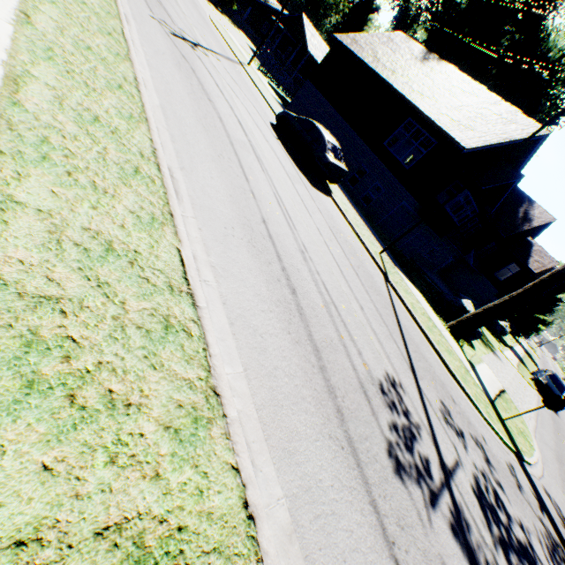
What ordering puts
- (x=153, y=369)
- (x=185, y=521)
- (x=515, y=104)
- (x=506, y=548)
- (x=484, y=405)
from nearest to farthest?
(x=185, y=521)
(x=153, y=369)
(x=506, y=548)
(x=484, y=405)
(x=515, y=104)

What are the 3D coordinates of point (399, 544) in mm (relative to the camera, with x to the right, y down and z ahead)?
(1438, 3218, 3473)

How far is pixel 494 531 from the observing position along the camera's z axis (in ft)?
16.7

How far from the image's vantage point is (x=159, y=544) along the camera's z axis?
6.29 ft

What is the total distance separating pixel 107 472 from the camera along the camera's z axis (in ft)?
6.43

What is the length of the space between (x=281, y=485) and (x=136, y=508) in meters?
1.47

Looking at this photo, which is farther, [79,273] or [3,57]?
[3,57]

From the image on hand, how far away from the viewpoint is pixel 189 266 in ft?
12.4

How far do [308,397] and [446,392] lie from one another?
5.93m

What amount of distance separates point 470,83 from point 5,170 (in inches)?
1071

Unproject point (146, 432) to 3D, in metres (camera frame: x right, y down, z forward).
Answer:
(-1.09, 1.20, 2.27)

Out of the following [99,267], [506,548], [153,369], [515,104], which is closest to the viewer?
[153,369]

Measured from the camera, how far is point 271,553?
92.4 inches

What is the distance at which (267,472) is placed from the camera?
9.46ft

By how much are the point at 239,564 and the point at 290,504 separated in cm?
80

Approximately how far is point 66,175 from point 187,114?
16.9 ft

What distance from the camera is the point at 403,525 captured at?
3.70 metres

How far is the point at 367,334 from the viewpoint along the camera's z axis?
261 inches

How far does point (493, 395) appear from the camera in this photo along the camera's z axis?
10.9m

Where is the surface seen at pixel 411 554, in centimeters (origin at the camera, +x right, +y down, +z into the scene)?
(160, 338, 350)

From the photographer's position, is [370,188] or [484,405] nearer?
[484,405]

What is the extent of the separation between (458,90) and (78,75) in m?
23.5

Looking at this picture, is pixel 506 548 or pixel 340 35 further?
pixel 340 35
